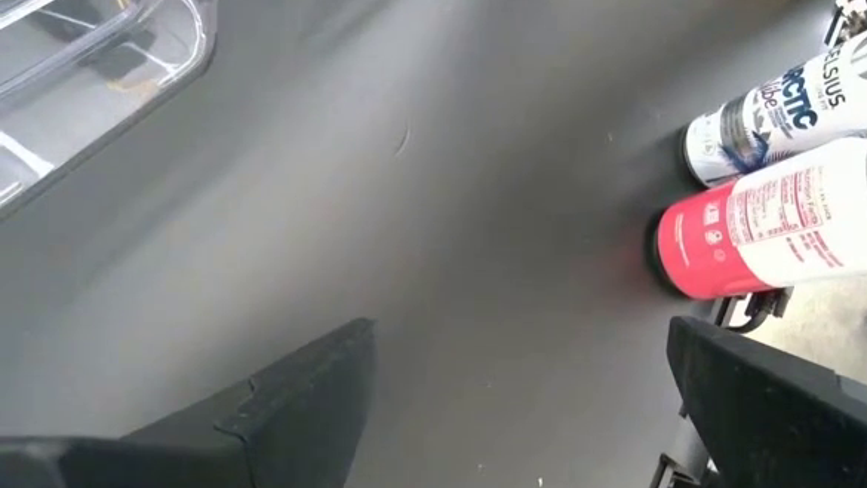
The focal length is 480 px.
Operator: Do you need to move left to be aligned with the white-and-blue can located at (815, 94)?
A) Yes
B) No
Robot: B)
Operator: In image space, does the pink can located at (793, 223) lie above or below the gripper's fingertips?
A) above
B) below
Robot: A)
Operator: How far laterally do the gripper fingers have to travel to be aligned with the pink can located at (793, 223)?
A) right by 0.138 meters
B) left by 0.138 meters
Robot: A)
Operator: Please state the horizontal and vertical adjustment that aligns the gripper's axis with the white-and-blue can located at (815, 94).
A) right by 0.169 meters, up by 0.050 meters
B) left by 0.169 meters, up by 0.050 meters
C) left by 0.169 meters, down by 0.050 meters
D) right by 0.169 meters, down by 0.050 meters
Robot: A)
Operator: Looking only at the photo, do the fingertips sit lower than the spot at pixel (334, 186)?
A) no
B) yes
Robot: B)
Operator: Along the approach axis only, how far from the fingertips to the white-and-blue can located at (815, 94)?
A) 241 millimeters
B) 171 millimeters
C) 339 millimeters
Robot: B)
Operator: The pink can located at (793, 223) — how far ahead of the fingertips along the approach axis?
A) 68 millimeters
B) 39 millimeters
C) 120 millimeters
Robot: C)
